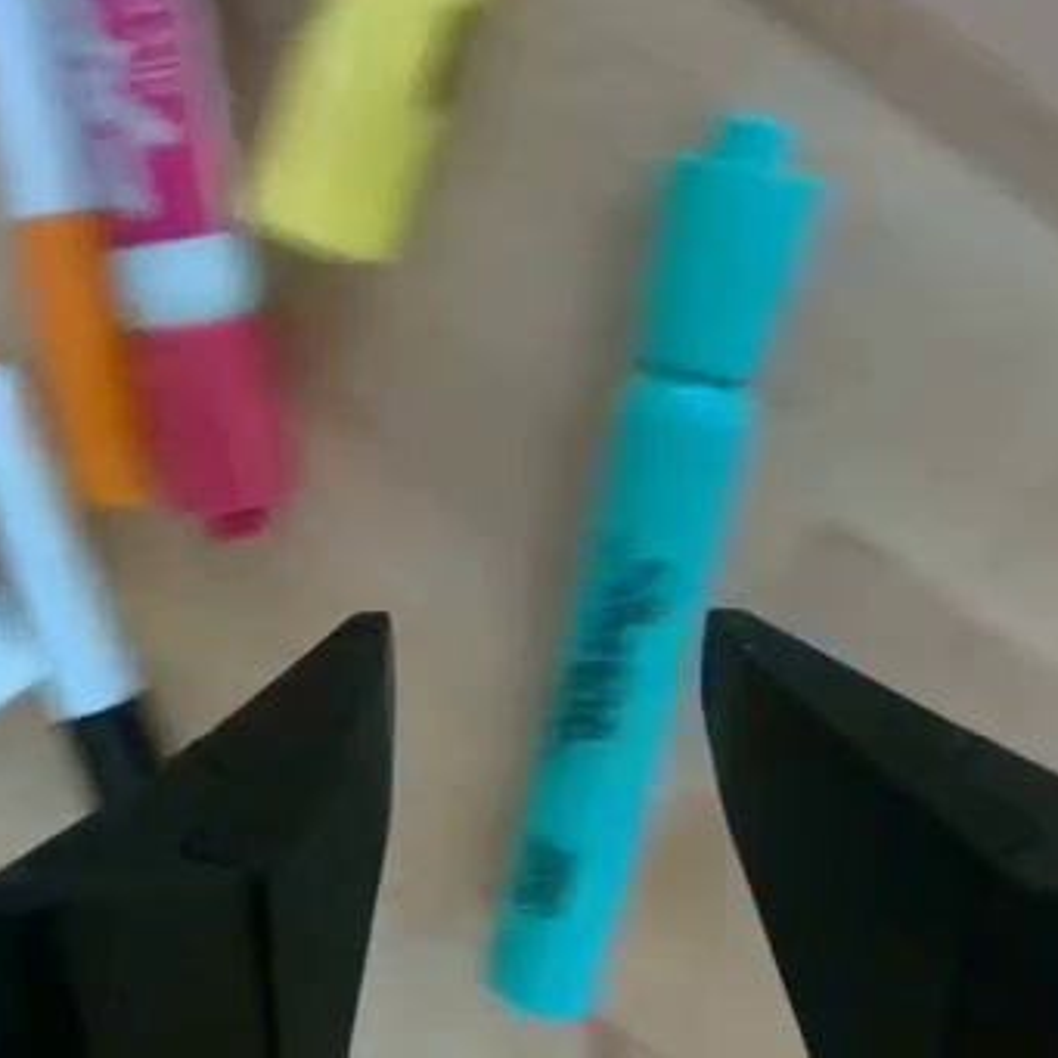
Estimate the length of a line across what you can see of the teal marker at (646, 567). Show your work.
Real size ≈ 1.7 cm
Opposite edges: (581, 553), (714, 582)
Size in the image = √((714 - 581)² + (582 - 553)²) = 136 px
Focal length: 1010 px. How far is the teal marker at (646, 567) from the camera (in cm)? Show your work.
Depth = focal length × real size / size in the image = 1010 × 1.7 / 136 = 12.6 cm
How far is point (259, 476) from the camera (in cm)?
12.8
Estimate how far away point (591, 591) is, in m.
0.13
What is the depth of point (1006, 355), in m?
0.12
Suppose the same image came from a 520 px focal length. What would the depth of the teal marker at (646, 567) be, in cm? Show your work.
Depth = focal length × real size / size in the image = 520 × 1.7 / 136 = 6.5 cm
